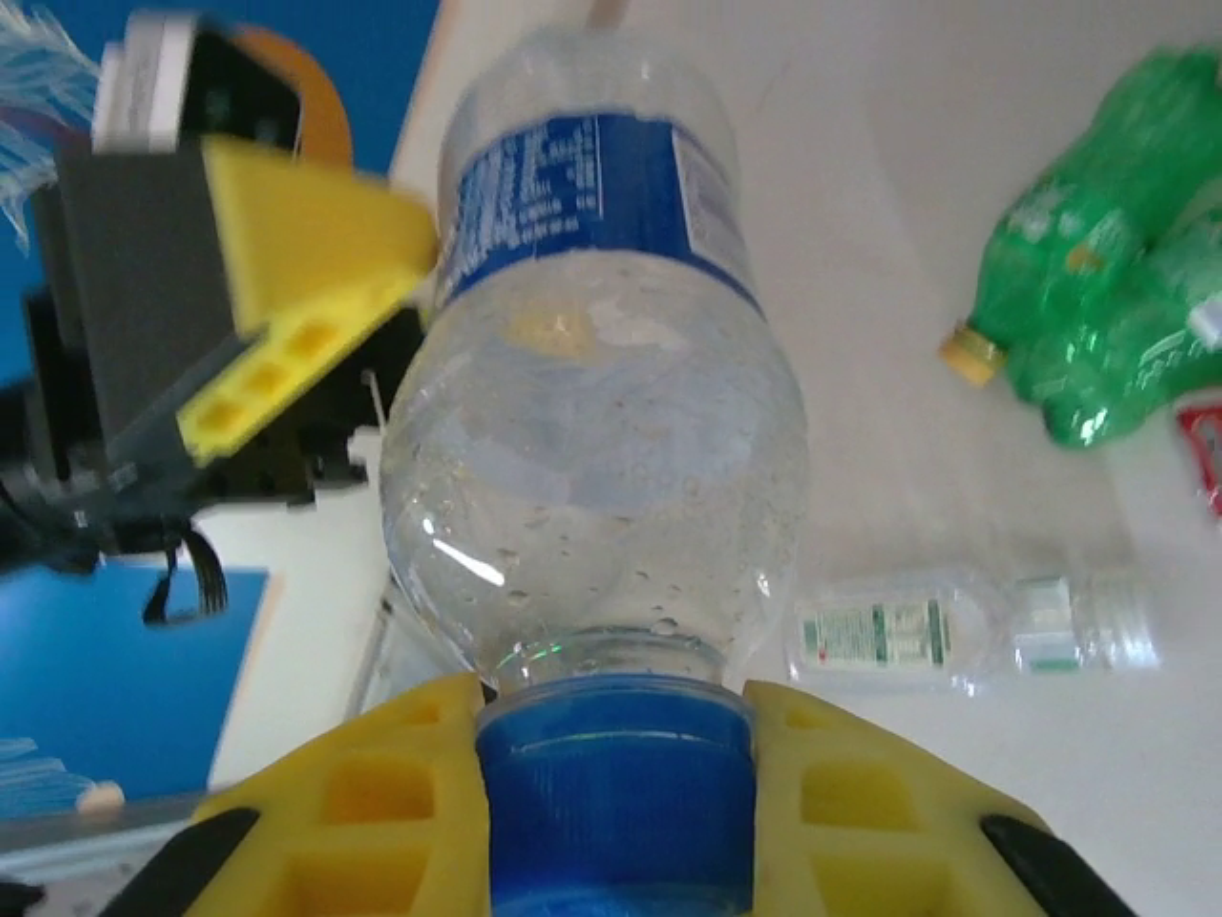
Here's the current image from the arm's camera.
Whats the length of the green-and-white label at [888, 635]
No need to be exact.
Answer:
3 inches or so.
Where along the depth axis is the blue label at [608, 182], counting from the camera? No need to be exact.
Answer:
The depth is 4 inches.
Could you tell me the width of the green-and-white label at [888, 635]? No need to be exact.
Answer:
It's about 1 inch across.
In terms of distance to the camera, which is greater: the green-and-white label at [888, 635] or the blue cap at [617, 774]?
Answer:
The green-and-white label is further away.
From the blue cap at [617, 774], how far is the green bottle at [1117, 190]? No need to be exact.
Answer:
Looks like 14 inches.
